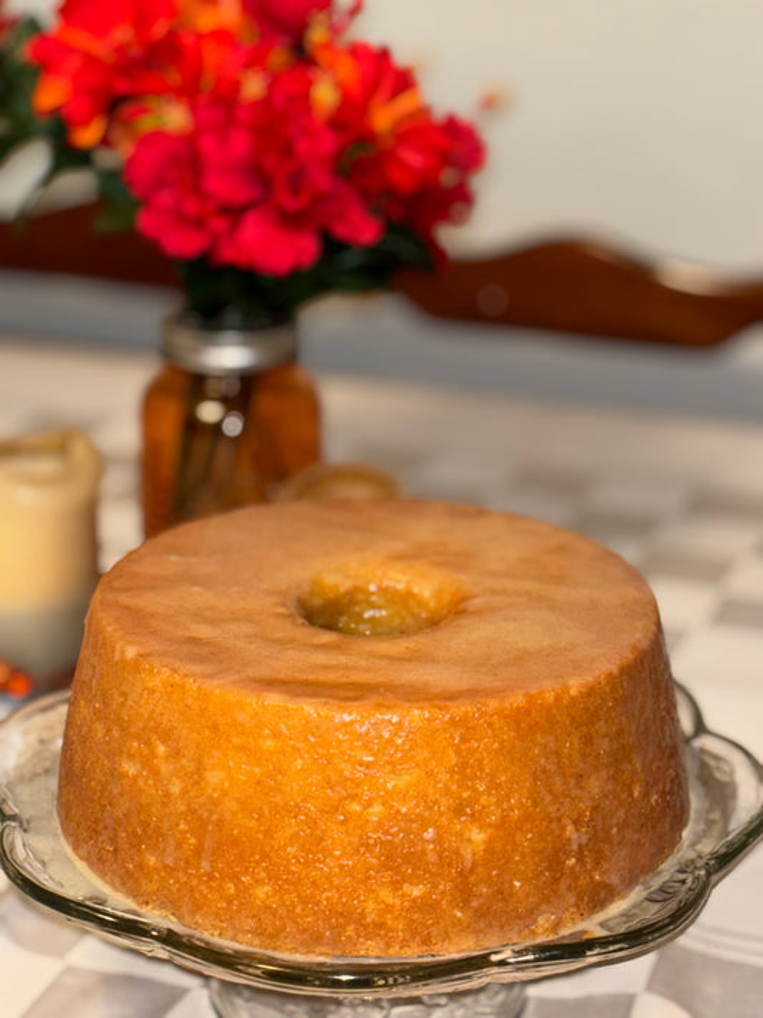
**Question:** How far should the jaws open to grab the amber glass vase?
**Answer:** 9.3 centimetres

**Question:** how wide is the pound cake, more than 55 centimetres? Return a boolean.
**Answer:** false

**Question:** Need the bigger of the metal vase collar and the amber glass vase.
**Answer:** the amber glass vase

**Question:** Let me know the depth of the pound cake.
**Answer:** 85.9 centimetres

**Question:** What is the distance between the pound cake at (371, 728) and the metal vase collar at (226, 345), measured point to point?
**Answer:** 36.6 centimetres

